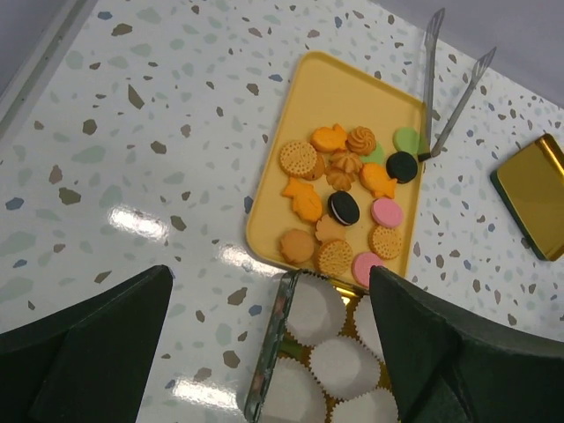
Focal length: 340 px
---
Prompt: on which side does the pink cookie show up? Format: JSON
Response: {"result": "right"}

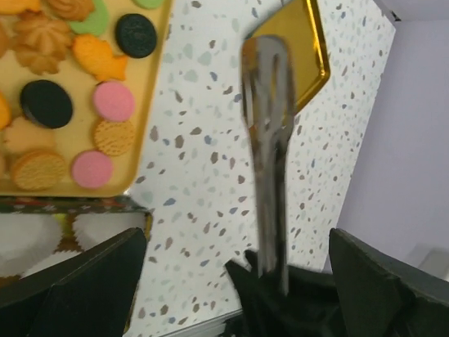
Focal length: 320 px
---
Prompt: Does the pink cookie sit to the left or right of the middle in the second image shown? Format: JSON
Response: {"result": "left"}

